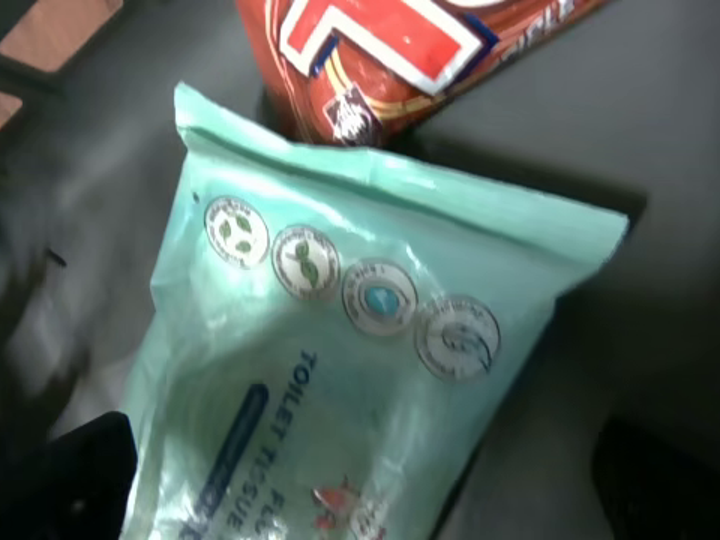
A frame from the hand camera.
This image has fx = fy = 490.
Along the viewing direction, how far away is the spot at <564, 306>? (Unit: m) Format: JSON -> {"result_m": 0.093}
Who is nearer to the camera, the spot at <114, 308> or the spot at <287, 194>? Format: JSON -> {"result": "spot at <287, 194>"}
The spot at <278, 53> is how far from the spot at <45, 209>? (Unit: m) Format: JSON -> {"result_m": 0.088}
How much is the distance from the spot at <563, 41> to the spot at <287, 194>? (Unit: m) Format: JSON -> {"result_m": 0.056}
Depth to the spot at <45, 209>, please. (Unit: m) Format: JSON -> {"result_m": 0.134}
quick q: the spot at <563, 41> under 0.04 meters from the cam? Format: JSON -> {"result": false}
